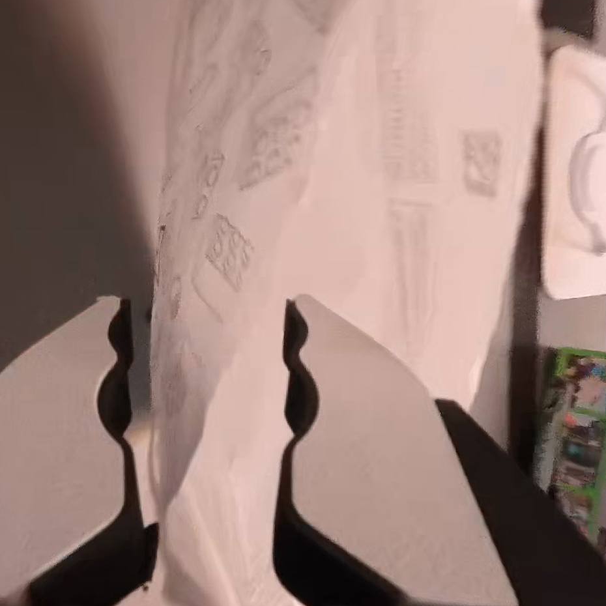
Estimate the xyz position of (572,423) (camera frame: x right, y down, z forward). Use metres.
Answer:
(0.233, 0.112, 0.523)

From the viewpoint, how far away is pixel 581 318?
23.23 inches

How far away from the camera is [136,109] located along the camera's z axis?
26.5 cm

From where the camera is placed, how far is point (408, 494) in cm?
7.8

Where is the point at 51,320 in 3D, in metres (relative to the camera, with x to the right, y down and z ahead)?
(-0.124, 0.008, 0.236)

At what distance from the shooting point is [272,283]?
0.12m

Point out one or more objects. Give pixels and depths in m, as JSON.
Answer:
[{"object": "bag", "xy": [327, 117], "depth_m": 0.105}]

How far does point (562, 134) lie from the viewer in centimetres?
54.0

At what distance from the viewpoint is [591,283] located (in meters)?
0.59

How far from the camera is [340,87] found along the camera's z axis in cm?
10.5

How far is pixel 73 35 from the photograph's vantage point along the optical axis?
9.58 inches
